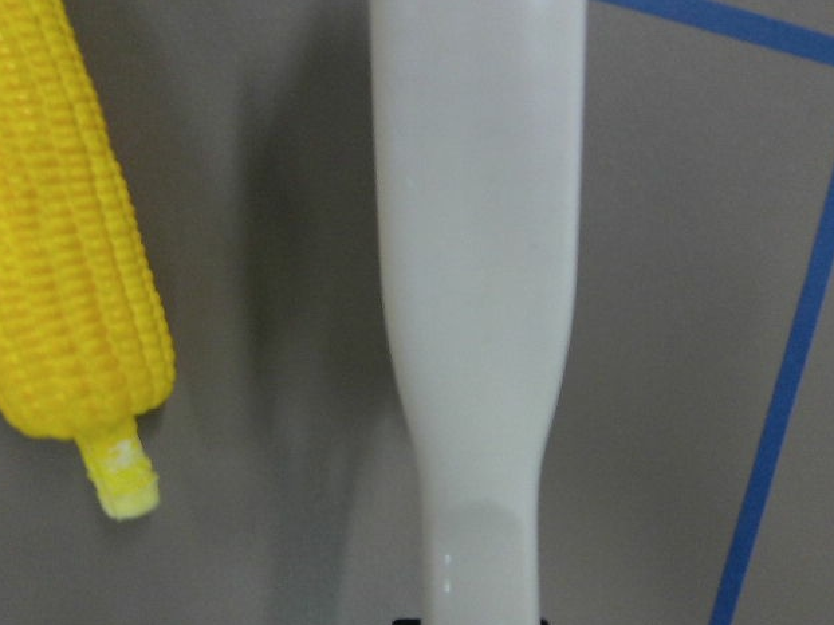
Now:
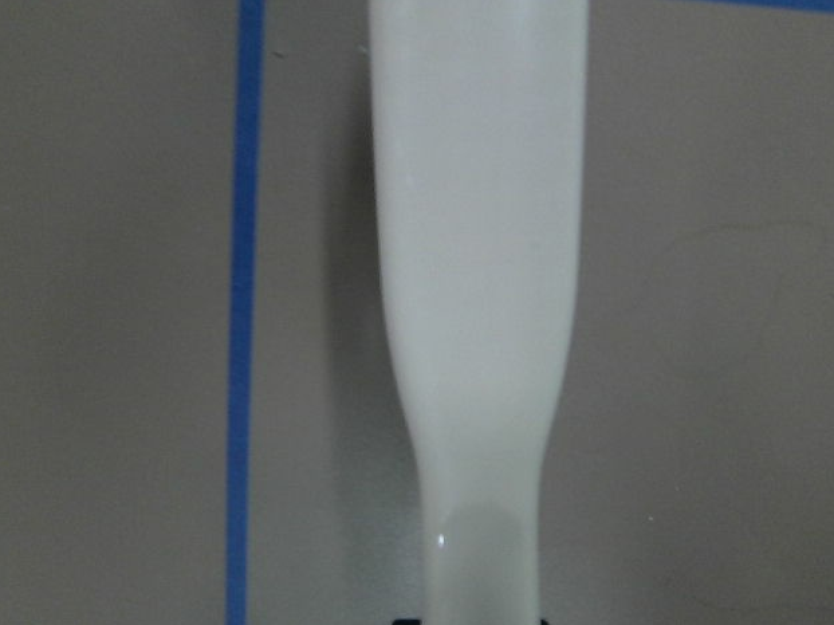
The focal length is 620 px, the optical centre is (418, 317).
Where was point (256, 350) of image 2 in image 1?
[781, 473]
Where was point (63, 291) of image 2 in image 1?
[607, 391]
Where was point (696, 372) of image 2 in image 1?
out of view
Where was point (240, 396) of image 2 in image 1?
[751, 521]
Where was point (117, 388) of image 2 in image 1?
[630, 503]
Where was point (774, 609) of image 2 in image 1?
out of view
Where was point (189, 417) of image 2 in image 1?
[694, 541]
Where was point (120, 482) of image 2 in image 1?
[600, 610]
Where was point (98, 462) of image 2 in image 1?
[584, 586]
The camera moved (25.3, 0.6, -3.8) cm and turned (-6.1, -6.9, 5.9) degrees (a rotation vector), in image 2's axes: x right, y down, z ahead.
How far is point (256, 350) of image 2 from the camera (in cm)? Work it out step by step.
Match in image 1: (781, 473)
Lens distortion: small
Without the rotation = (781, 473) rotated by (6.1, 6.9, -5.9) degrees = (893, 370)
Shift in x = 893 - 256 = 637 px
Pixels from centre = 893 - 418 = 475 px
Depth = (focal length * move right - pixels from centre * move ahead) / shift = (620 * 25.3 - 475 * (-3.8)) / 637 = (15686 - (-1805)) / 637 = 17491 / 637 = 27.5 cm
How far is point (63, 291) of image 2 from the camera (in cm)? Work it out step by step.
Match in image 1: (607, 391)
Lens distortion: small
Without the rotation = (607, 391) rotated by (6.1, 6.9, -5.9) degrees = (694, 302)
Shift in x = 694 - 63 = 631 px
Pixels from centre = 694 - 418 = 276 px
Depth = (focal length * move right - pixels from centre * move ahead) / shift = (620 * 25.3 - 276 * (-3.8)) / 631 = (15686 - (-1048.8)) / 631 = 16734.8 / 631 = 26.5 cm
